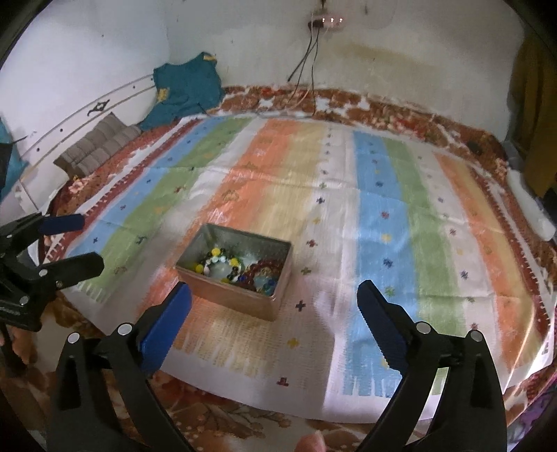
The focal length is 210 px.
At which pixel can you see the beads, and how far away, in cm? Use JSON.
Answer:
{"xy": [240, 269], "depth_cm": 33.3}

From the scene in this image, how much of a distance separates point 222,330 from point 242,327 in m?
0.028

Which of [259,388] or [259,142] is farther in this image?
[259,142]

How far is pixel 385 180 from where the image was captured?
0.500 metres

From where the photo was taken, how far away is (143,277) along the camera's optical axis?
308 mm

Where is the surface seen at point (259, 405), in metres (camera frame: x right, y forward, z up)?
(-0.021, 0.179, -0.200)

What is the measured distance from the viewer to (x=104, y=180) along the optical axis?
0.529 m

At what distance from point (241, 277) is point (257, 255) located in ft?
0.141

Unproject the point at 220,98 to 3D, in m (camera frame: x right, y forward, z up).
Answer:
(-0.295, 0.929, 0.659)

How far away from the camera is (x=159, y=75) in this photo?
35.14 inches

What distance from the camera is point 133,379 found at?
0.041 meters

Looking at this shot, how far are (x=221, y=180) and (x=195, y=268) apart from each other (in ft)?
0.836

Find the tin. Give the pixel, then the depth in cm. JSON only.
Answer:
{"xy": [240, 296], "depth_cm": 24.5}

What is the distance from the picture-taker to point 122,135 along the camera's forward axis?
692 mm

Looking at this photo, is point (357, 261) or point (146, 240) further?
point (146, 240)

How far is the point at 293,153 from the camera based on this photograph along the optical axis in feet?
1.910

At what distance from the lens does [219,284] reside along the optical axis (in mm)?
248

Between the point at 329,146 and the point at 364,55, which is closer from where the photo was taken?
the point at 329,146

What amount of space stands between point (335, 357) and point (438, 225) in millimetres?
383
